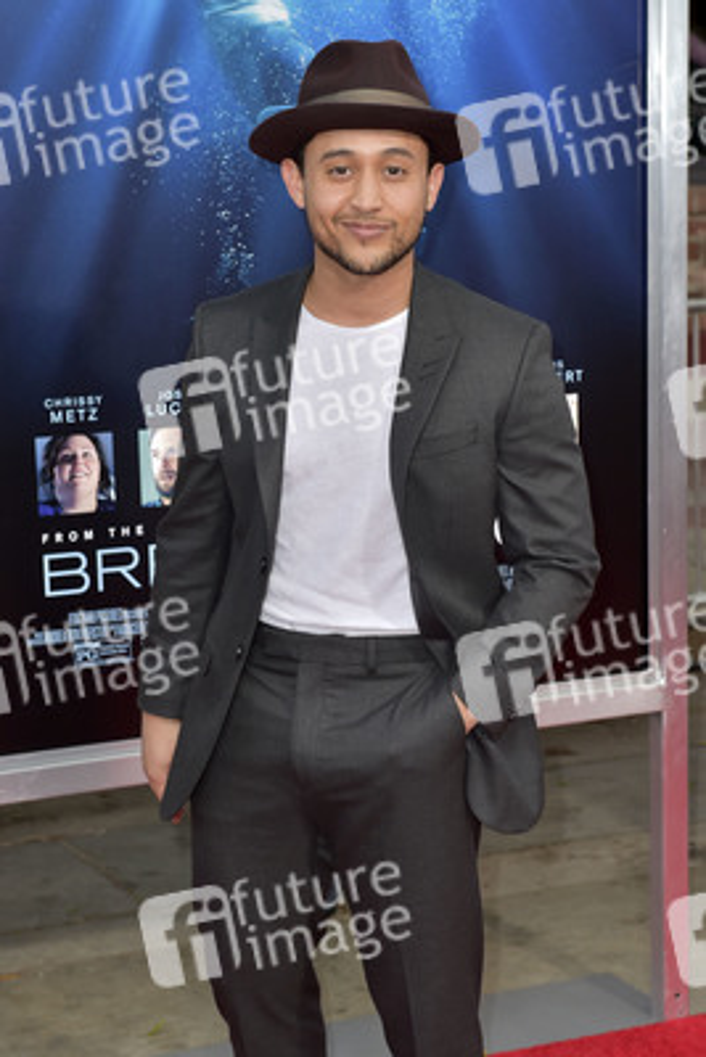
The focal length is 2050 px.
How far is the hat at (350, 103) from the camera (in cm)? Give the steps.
Endpoints: (250, 133), (479, 134)
Actual size ≈ 27.3 cm
Size in pixels = √((479 − 250)² + (134 − 133)²) = 229 px
Distance from the camera = focal length × actual size / size in pixels = 2050 × 27.3 / 229 = 244.4 cm
